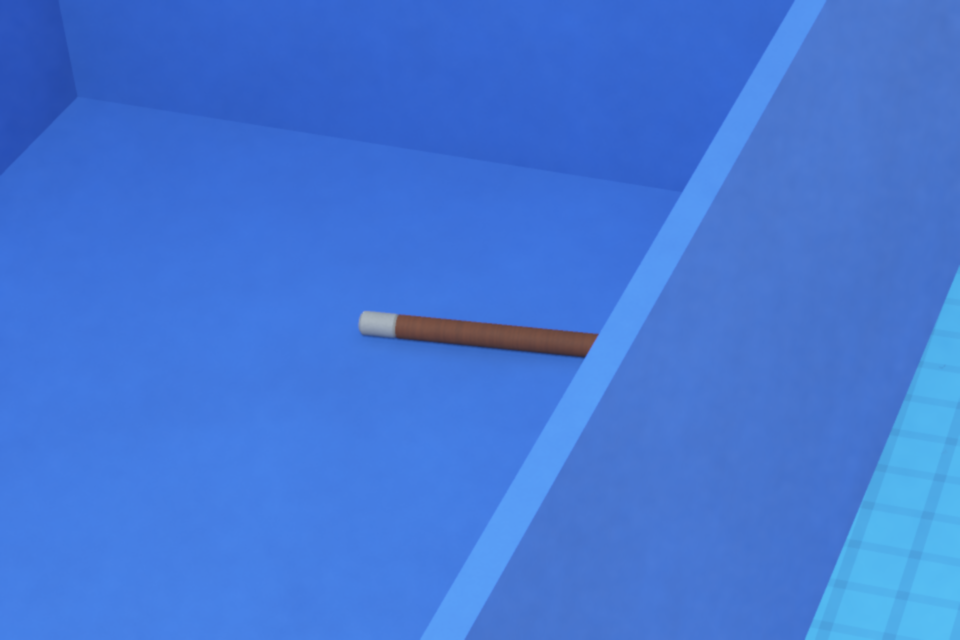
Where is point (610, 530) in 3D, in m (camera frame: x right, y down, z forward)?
(0.029, 0.047, 0.541)

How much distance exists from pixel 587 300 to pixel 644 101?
0.292 ft

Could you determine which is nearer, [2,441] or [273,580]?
[273,580]

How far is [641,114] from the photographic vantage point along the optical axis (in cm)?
95.5

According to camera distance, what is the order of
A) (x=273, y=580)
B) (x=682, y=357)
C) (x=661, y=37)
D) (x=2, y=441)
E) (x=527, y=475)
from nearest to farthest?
1. (x=527, y=475)
2. (x=682, y=357)
3. (x=273, y=580)
4. (x=2, y=441)
5. (x=661, y=37)

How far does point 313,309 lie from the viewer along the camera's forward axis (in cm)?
92.3

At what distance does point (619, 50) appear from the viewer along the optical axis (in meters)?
0.942

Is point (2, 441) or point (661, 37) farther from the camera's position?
point (661, 37)

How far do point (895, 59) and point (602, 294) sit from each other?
0.667ft

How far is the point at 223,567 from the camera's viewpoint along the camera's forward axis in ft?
2.654

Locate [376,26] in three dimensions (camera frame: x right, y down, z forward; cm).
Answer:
(-4.2, -11.8, 98.0)

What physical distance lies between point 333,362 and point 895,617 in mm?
237

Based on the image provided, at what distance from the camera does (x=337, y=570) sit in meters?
0.804

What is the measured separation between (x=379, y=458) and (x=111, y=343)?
129mm

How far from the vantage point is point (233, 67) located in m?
1.021

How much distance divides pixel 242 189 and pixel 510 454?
8.23 inches

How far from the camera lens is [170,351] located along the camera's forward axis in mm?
908

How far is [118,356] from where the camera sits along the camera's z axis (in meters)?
0.908

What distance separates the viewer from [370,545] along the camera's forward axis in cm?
81.3

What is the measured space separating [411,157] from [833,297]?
0.320m

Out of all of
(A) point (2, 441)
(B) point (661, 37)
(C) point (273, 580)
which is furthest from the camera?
(B) point (661, 37)

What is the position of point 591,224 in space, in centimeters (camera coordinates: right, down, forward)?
(4.4, -3.7, 95.6)
